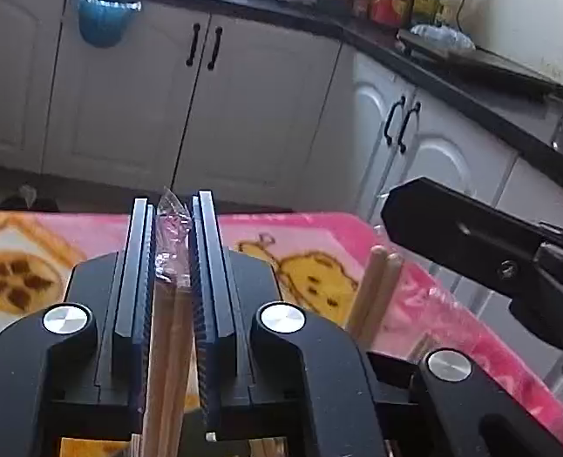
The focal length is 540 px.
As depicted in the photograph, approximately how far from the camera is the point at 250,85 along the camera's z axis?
1.527 m

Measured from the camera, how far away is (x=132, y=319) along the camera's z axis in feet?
0.273

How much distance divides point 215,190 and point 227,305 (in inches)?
63.81

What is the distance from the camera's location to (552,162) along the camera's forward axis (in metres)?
0.795

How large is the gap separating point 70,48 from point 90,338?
4.738ft

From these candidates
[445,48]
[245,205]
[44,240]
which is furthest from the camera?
[245,205]

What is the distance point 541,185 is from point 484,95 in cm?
29.9

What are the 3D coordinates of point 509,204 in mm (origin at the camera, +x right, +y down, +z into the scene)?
(408, -20, 903)

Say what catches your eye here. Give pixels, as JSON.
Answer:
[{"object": "clear wrapper", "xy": [160, 399]}]

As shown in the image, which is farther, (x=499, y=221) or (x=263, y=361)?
(x=499, y=221)

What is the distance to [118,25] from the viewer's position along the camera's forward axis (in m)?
1.273

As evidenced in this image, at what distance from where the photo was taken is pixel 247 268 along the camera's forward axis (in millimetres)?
99

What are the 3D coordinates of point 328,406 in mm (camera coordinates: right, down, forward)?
(7, 24, 69)

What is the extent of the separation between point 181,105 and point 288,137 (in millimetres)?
348

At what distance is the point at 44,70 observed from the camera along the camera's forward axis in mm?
1336

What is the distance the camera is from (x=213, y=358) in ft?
0.257

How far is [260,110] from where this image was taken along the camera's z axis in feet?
5.172

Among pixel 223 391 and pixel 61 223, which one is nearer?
pixel 223 391
